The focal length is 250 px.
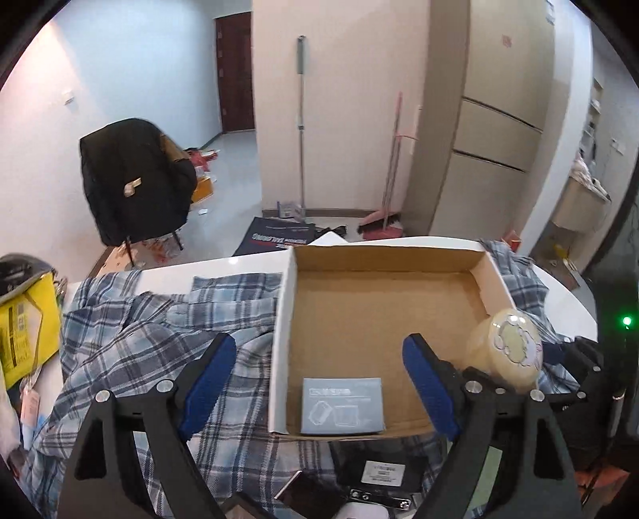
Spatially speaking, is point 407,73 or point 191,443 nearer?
point 191,443

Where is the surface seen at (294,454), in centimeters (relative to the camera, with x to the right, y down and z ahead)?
(-2.1, 14.8, 15.5)

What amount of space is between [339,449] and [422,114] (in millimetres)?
1502

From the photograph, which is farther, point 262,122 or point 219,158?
point 219,158

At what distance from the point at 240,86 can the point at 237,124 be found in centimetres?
67.5

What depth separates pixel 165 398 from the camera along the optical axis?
61 millimetres

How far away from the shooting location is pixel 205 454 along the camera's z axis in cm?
14.4

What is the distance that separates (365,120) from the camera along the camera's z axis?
3.912 ft

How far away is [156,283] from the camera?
10.94 inches

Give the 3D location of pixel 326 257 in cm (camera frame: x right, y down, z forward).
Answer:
(0.7, -1.3, 26.7)

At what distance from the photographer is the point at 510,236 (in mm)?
1189

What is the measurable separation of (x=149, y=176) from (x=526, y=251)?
240.4 centimetres

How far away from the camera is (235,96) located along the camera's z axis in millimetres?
3014

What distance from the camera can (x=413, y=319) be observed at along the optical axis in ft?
0.799

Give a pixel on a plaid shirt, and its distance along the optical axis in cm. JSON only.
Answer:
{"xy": [151, 339], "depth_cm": 20.6}

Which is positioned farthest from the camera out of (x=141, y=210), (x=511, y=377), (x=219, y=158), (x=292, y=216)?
(x=219, y=158)

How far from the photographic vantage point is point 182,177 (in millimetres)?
1020

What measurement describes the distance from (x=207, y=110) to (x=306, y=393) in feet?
12.896
